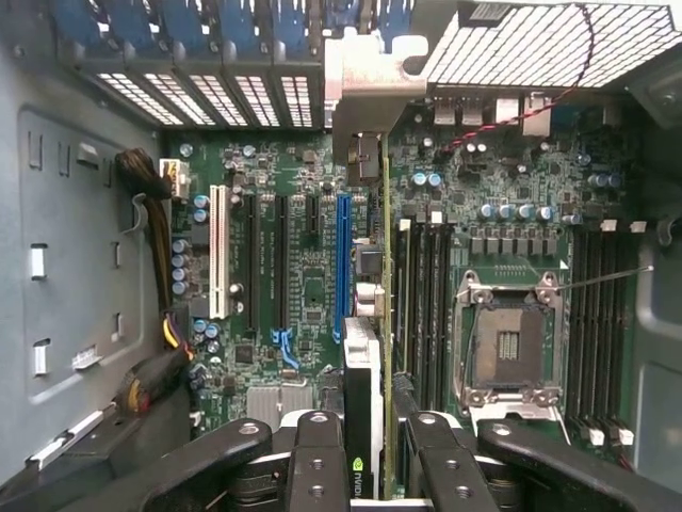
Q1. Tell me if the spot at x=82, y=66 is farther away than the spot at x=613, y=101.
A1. No

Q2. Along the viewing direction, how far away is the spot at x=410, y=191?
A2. Roughly 28.5 centimetres

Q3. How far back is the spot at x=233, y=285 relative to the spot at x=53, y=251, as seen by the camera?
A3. Roughly 10.0 centimetres

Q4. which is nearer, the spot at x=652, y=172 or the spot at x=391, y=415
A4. The spot at x=391, y=415

